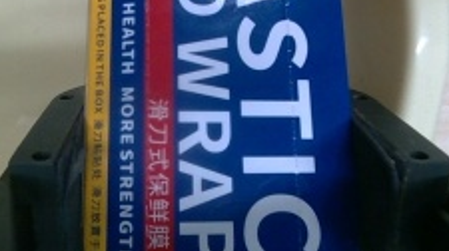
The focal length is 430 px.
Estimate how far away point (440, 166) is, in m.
0.071
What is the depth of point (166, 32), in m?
0.084
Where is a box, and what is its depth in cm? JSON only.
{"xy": [220, 196], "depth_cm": 8.1}
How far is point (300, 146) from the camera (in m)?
0.084
